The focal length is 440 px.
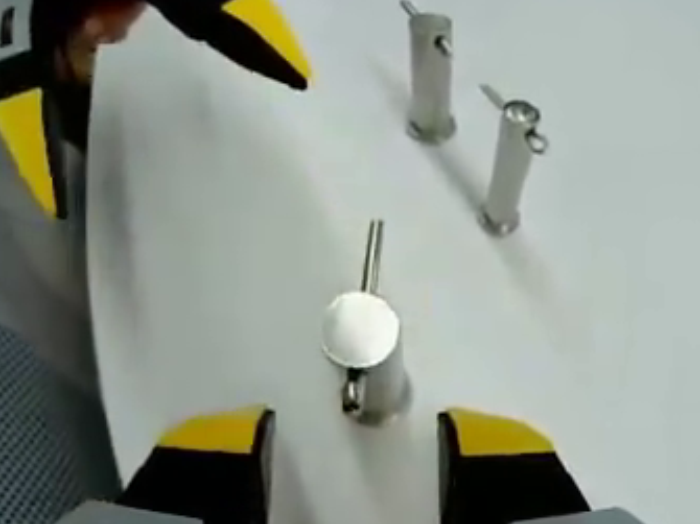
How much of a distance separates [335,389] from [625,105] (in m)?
0.228

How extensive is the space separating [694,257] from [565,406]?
0.329ft

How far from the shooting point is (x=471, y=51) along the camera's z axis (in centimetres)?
25.7

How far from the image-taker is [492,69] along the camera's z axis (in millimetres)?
245

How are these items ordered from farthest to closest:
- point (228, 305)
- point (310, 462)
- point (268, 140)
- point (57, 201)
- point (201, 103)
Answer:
point (201, 103)
point (268, 140)
point (228, 305)
point (310, 462)
point (57, 201)

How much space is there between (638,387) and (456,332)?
3.06 inches

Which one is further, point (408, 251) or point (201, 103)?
point (201, 103)

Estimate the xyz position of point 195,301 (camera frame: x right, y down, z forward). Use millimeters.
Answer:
(-67, 18, 184)

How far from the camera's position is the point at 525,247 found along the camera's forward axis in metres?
0.179

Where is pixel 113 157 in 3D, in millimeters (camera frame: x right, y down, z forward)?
(-149, -63, 245)

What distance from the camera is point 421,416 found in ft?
0.489

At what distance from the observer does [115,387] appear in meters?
0.165

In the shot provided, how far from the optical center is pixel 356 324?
10.1cm

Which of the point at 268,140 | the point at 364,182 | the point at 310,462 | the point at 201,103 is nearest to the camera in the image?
the point at 310,462

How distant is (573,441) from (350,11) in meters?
0.318

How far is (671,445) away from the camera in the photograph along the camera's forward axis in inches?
4.90

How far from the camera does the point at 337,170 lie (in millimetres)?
214

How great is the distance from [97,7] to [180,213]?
118 mm

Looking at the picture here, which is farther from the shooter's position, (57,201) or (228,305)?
(228,305)

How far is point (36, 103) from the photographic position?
11.9 centimetres

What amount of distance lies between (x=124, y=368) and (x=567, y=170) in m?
0.226

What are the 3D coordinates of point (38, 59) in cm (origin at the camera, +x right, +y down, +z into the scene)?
(-11.9, -7.4, 12.4)

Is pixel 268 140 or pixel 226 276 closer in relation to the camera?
pixel 226 276
